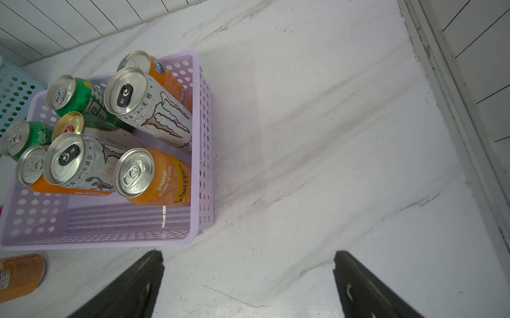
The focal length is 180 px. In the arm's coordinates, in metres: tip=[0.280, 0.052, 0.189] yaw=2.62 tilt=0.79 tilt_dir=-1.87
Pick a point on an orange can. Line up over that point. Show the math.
Orange can: pixel (151, 176)
Going straight down, the gripper lands at: (275, 233)
Gap right in the picture ≈ -0.124 m
Gap up in the picture ≈ 0.060 m
Picture right, in the arm's axes = (cos(yaw), sin(yaw)) = (cos(2.62), sin(2.62)) = (-0.867, 0.498)
Picture up, in the arm's axes = (-sin(yaw), cos(yaw)) = (-0.498, -0.867)
Move = gap right * picture right + gap up * picture up = -0.124 * (-0.867, 0.498) + 0.060 * (-0.498, -0.867) = (0.078, -0.114) m
New position = tip + move = (0.280, 0.052) + (0.078, -0.114) = (0.358, -0.062) m
Length of the move = sqrt(0.078^2 + (-0.114)^2) = 0.138 m
Lined up before the move (within 0.02 m)? 0.138 >= 0.02, so no
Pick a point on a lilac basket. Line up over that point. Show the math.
Lilac basket: pixel (45, 221)
Going straight down, the gripper lands at: (275, 233)
Gap right in the picture ≈ -0.406 m
Gap up in the picture ≈ 0.011 m
Picture right, in the arm's axes = (cos(yaw), sin(yaw)) = (cos(2.62), sin(2.62)) = (-0.867, 0.498)
Picture up, in the arm's axes = (-sin(yaw), cos(yaw)) = (-0.498, -0.867)
Move = gap right * picture right + gap up * picture up = -0.406 * (-0.867, 0.498) + 0.011 * (-0.498, -0.867) = (0.347, -0.212) m
New position = tip + move = (0.280, 0.052) + (0.347, -0.212) = (0.627, -0.160) m
Length of the move = sqrt(0.347^2 + (-0.212)^2) = 0.407 m
Lined up before the move (within 0.02 m)? 0.407 >= 0.02, so no
